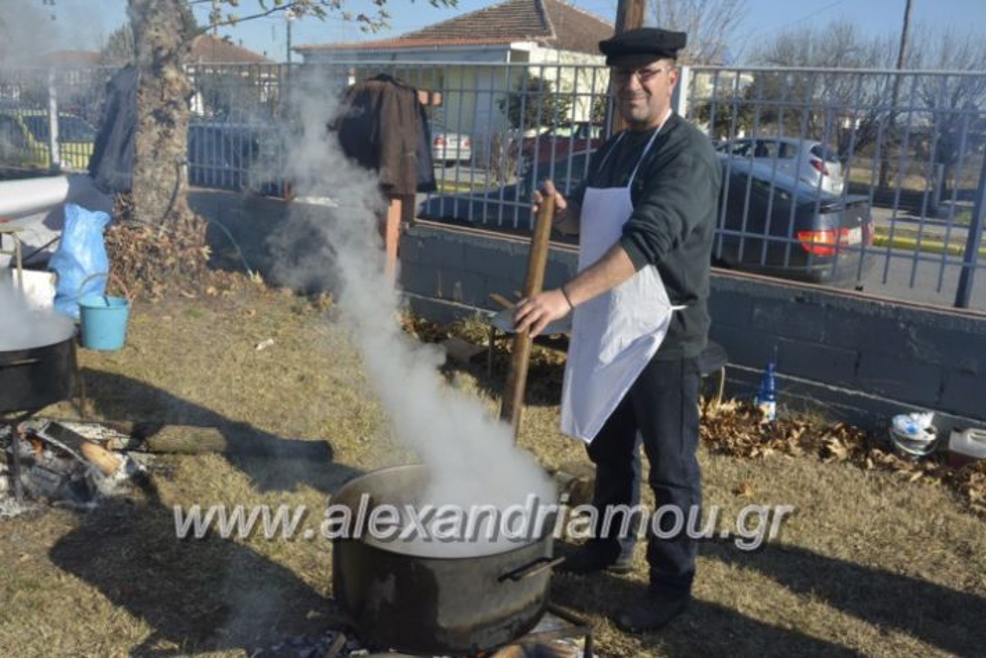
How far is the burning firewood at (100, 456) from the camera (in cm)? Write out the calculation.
Endpoints: (81, 444), (119, 469)
Real size ≈ 23.3 cm
Size in pixels = √((119 − 81)² + (469 − 444)²) = 45 px
Focal length ≈ 840 px
Depth = focal length × real size ÷ size in pixels = 840 × 23.3 ÷ 45 = 434.9 cm
